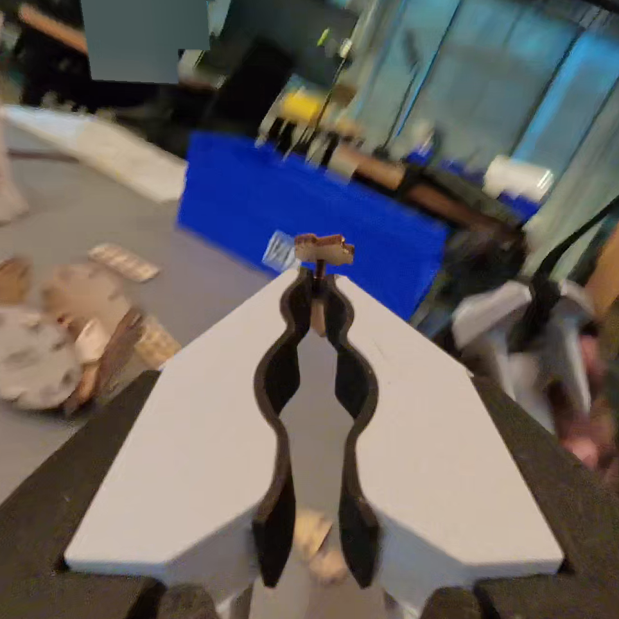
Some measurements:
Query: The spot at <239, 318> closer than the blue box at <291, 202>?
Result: yep
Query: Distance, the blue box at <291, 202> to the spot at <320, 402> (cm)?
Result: 23.8
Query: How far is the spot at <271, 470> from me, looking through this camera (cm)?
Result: 7.6
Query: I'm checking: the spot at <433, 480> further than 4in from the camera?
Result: nope
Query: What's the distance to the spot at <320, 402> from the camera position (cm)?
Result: 37.8
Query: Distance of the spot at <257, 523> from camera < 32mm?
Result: nope
